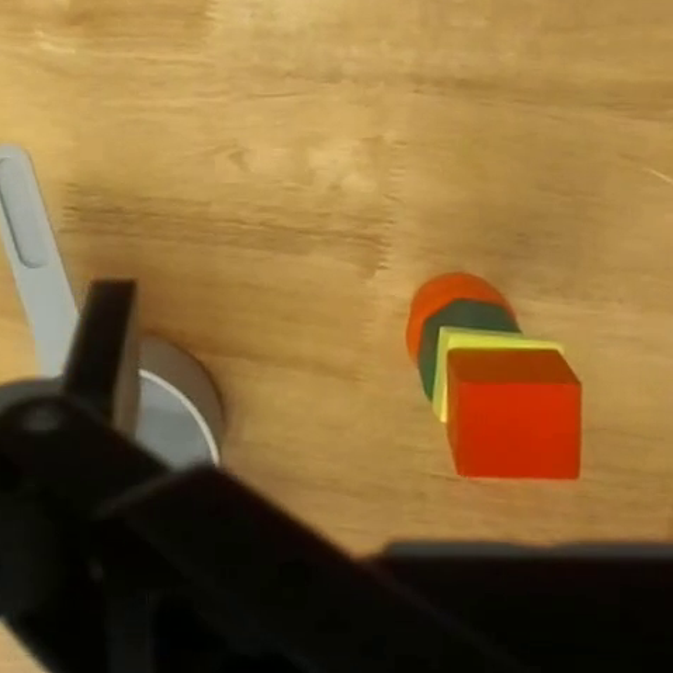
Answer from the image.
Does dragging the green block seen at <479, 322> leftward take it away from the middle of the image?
No.
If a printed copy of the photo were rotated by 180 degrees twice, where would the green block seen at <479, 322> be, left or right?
Right.
